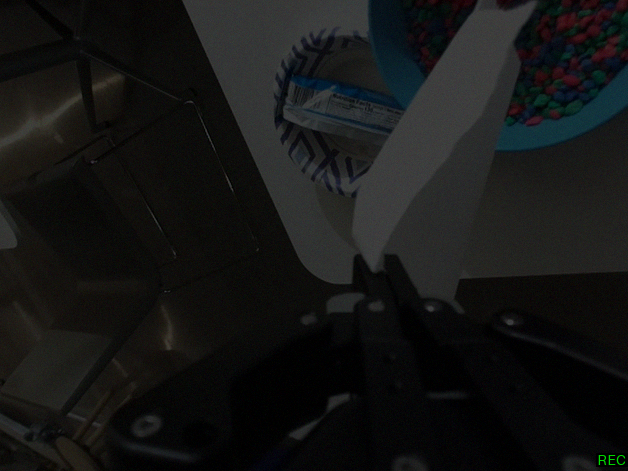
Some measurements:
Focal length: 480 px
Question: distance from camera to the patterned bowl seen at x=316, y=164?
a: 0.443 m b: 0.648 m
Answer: a: 0.443 m

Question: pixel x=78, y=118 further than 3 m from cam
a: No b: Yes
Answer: a: No

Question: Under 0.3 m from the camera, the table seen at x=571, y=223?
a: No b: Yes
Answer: a: No

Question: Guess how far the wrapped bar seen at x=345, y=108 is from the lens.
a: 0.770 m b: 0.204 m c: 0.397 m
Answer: c: 0.397 m

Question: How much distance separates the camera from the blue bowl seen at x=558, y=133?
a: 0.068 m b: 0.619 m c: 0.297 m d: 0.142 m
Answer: c: 0.297 m

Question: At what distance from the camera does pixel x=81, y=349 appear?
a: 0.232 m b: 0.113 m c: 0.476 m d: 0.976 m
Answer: d: 0.976 m

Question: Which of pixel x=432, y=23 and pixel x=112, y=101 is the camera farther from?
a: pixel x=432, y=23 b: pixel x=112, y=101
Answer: b: pixel x=112, y=101

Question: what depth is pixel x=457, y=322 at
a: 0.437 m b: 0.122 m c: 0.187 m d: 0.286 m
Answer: b: 0.122 m

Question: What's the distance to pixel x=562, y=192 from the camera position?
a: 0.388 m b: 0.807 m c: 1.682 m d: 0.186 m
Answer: a: 0.388 m

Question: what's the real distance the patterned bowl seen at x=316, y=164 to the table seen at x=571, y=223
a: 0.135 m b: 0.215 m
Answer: b: 0.215 m

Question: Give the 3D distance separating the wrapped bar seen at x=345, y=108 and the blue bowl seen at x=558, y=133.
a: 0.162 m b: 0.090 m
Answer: a: 0.162 m

